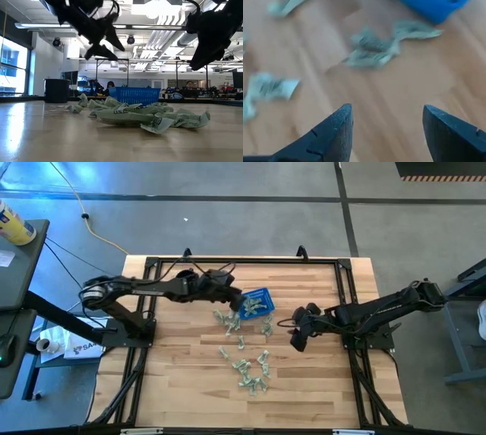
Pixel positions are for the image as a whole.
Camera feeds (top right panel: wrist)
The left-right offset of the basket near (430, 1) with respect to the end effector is 2.0in to the right.
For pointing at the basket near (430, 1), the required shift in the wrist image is up.
